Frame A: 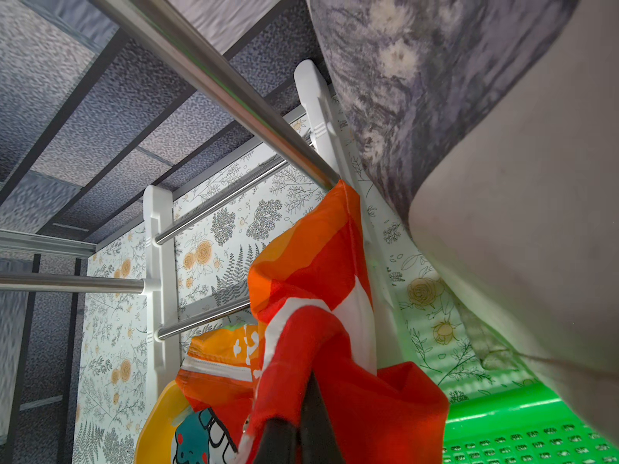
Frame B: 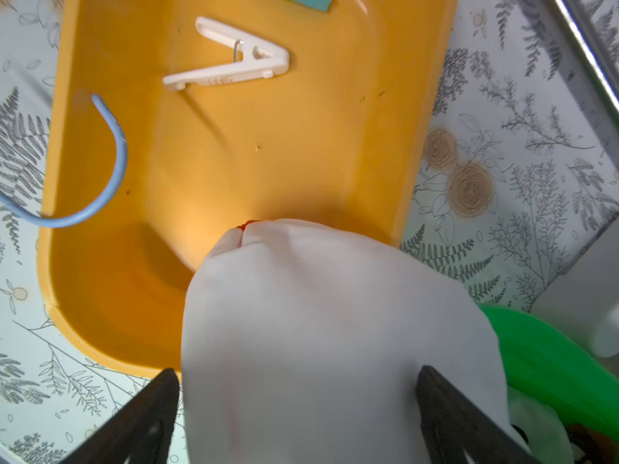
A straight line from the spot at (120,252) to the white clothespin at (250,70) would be 13.8 centimetres long.
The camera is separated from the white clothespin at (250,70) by 16.9 centimetres.
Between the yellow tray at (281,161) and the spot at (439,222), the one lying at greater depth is the spot at (439,222).
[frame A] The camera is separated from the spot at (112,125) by 39.1 centimetres.
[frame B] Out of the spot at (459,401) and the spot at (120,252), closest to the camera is the spot at (459,401).
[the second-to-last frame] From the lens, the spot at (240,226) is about 41.9 centimetres away.
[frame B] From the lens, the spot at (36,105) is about 15.5 centimetres away.
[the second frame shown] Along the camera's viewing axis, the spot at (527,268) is 23.7 centimetres out.
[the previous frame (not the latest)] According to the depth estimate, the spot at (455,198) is 10.8 centimetres from the camera.
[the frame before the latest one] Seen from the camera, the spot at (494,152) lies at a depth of 9.1 centimetres.
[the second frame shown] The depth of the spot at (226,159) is 17.8 centimetres.
